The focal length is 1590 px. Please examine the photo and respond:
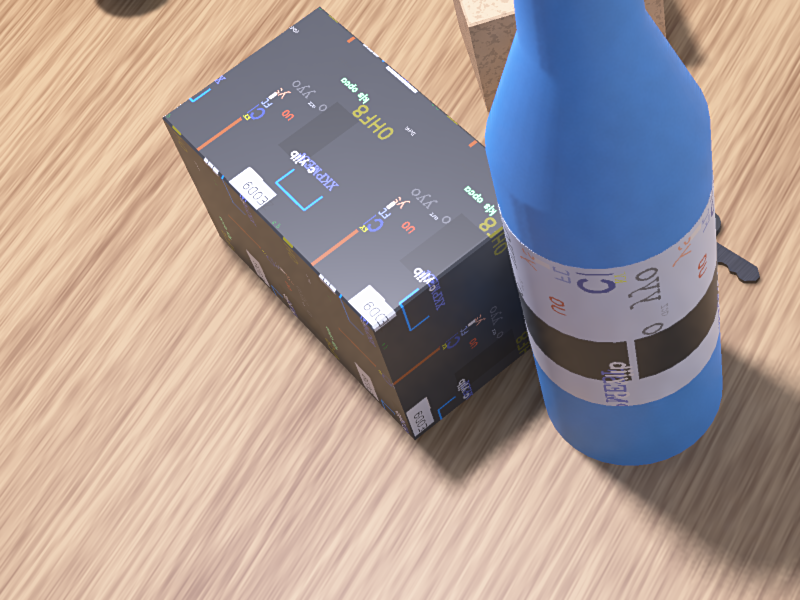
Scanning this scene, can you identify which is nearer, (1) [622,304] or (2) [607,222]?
(2) [607,222]

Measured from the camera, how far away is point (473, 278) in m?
0.500

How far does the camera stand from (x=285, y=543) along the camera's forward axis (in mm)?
528

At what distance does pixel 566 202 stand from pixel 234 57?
28.4cm

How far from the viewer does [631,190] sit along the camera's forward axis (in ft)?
1.320

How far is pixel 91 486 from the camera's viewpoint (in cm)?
55.5

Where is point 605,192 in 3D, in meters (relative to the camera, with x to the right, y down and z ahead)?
(0.052, -0.027, 0.402)

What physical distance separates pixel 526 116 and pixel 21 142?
317mm

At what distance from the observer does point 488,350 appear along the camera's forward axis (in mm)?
533

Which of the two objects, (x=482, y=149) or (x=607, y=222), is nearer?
(x=607, y=222)

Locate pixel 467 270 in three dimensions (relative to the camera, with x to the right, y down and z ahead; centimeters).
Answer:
(2.1, -0.9, 49.5)

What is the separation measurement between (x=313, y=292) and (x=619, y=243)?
0.136 metres

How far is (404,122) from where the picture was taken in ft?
1.719

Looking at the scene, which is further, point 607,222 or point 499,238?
point 499,238

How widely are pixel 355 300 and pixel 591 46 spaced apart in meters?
0.141

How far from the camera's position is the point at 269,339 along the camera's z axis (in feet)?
1.887

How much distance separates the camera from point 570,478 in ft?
1.711
